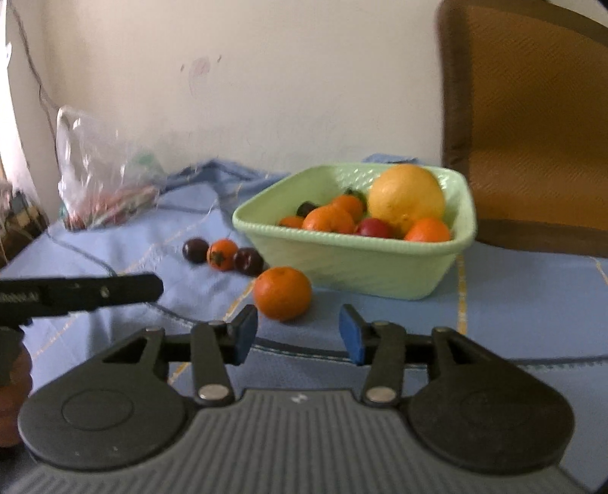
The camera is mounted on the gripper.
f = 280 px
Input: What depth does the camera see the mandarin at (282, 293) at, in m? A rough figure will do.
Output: Around 0.18m.
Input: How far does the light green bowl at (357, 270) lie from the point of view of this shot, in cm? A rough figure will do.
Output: Approximately 18cm.
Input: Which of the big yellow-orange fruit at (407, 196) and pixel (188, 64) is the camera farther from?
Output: Pixel (188, 64), I'd say.
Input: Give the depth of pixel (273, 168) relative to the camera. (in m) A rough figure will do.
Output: About 0.44m from the camera.
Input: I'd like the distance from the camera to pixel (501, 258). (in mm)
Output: About 202mm from the camera.
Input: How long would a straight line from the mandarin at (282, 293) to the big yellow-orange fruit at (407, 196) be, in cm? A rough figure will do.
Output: My estimate is 12cm.
